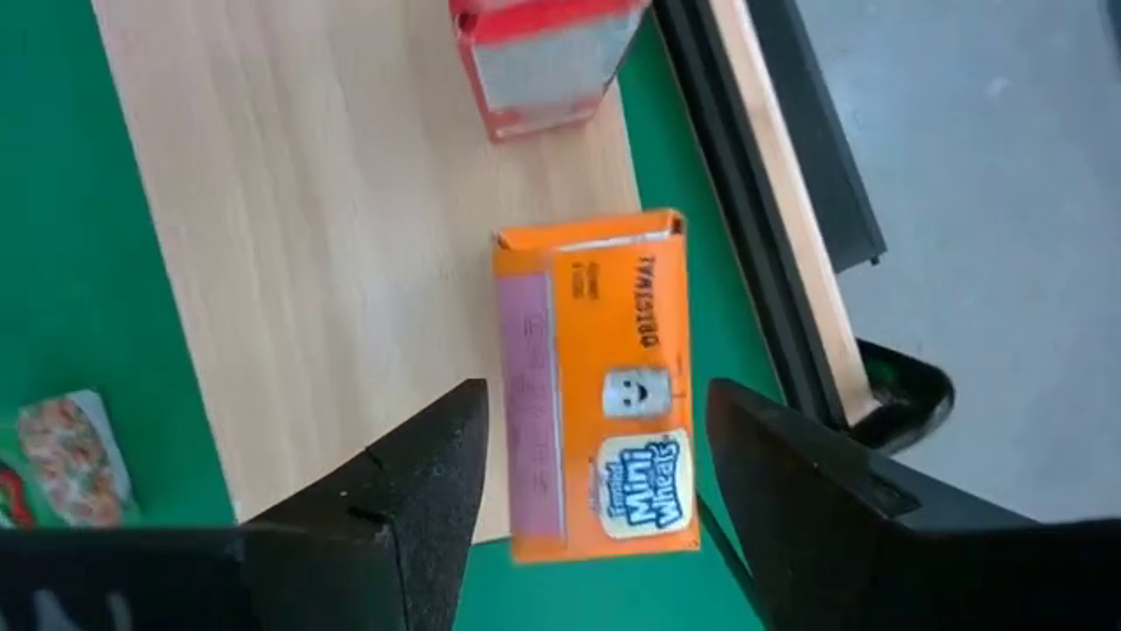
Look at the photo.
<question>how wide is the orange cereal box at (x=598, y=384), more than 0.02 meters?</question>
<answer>yes</answer>
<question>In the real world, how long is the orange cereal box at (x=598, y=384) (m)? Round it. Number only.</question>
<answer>0.07</answer>
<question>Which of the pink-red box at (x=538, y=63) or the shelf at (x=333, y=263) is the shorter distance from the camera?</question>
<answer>pink-red box</answer>
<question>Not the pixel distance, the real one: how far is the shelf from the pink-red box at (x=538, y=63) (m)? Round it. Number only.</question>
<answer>0.14</answer>
